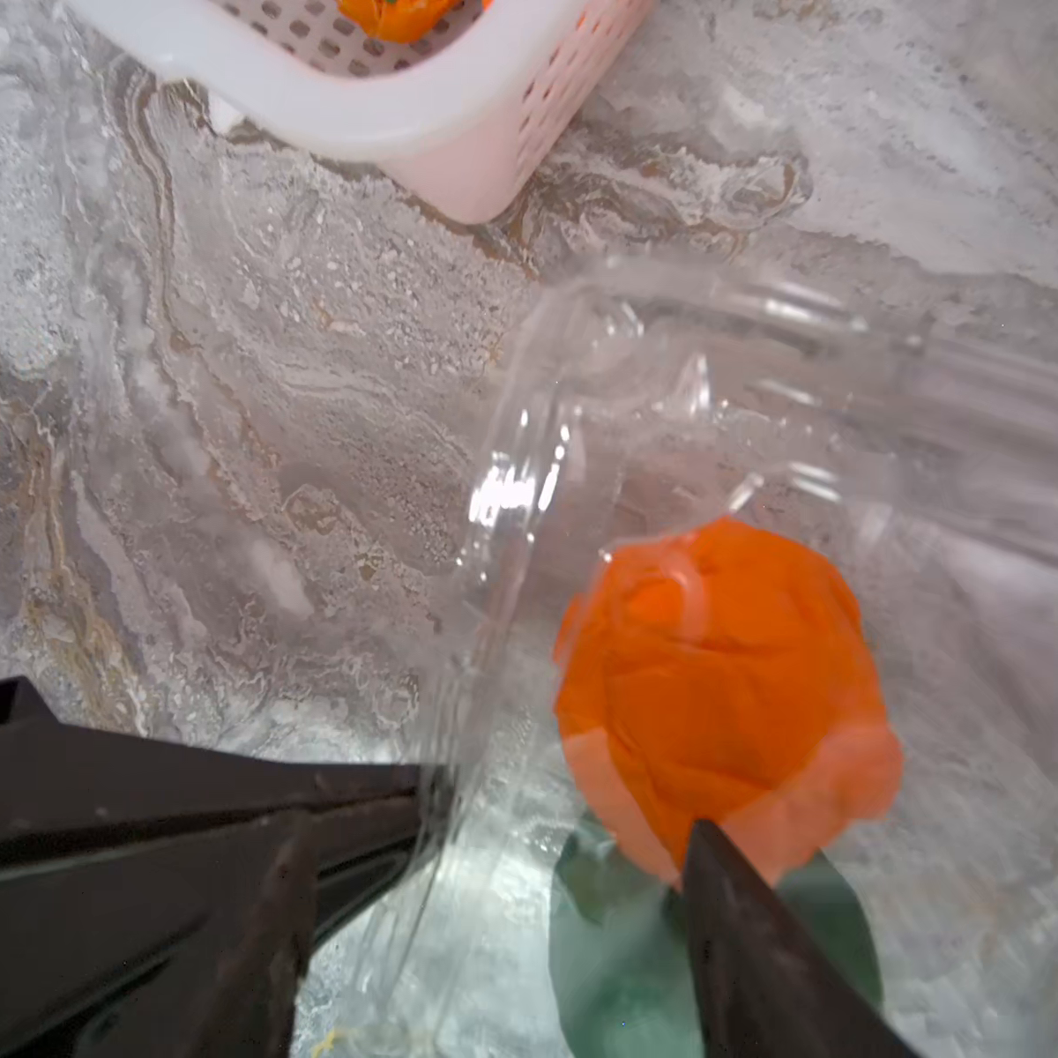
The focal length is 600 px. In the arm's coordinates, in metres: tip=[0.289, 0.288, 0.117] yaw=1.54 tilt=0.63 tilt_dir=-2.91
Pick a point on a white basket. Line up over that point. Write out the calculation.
White basket: at (450, 108)
Spot straight below the gripper: (549, 730)
Error right in the picture ≈ -0.008 m
Error up in the picture ≈ 0.120 m
Picture right, in the arm's axes = (cos(yaw), sin(yaw)) = (cos(1.54), sin(1.54)) = (0.031, 1.000)
Picture up, in the arm's axes = (-sin(yaw), cos(yaw)) = (-1.000, 0.031)
Move = error right · picture right + error up · picture up = -0.008 · (0.031, 1.000) + 0.120 · (-1.000, 0.031) = (-0.120, -0.004) m
New position = tip + move = (0.289, 0.288) + (-0.120, -0.004) = (0.169, 0.284) m
Distance to move = √((-0.120)² + (-0.004)²) = 0.120 m
Lined up already (within 0.02 m)? 0.120 ≥ 0.02, so no
